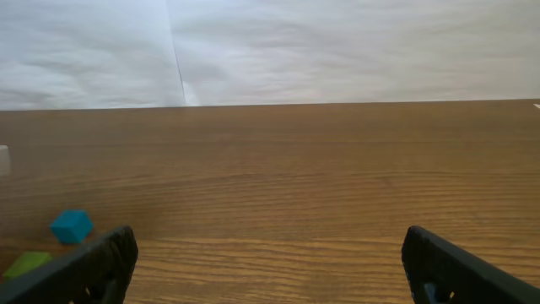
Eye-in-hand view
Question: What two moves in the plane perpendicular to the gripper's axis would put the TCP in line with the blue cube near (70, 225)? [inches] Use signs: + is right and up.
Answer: [-8.9, -5.6]

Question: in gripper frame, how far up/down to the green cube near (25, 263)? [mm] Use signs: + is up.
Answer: -141

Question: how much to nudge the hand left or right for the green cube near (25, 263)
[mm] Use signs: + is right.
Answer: -233

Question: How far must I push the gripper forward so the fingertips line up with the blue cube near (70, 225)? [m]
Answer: 0.156

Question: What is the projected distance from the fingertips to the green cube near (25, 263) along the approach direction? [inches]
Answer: 4.1

